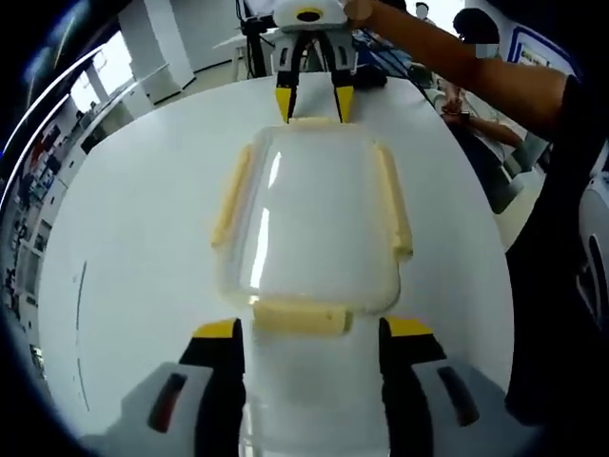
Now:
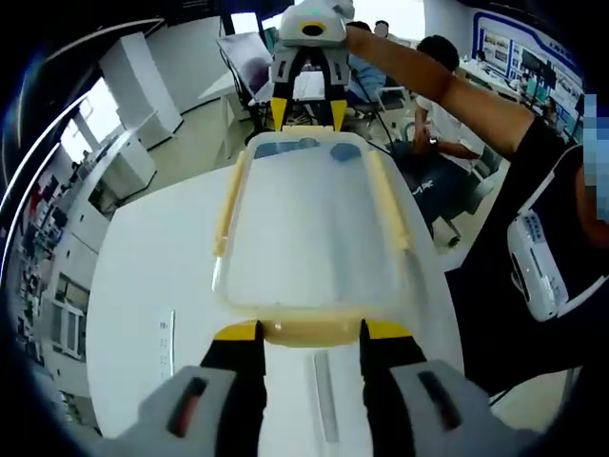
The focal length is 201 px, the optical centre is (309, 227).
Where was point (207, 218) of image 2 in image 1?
[156, 141]
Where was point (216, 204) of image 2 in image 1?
[172, 125]
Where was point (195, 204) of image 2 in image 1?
[153, 128]
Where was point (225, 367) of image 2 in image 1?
on the gripper
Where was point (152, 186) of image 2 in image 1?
hidden
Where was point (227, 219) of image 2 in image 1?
moved
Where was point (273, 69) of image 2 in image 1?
moved
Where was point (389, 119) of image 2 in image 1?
hidden
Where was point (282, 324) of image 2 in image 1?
moved
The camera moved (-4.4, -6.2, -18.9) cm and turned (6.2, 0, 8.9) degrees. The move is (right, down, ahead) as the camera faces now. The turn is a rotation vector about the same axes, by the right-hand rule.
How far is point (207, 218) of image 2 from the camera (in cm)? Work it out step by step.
Same point in image 1: (156, 141)
Lens distortion: too large to triangulate
Depth by eye: about 47.0 cm
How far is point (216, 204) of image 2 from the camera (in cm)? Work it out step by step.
Same point in image 1: (172, 125)
Lens distortion: too large to triangulate
Depth by eye: about 49.3 cm
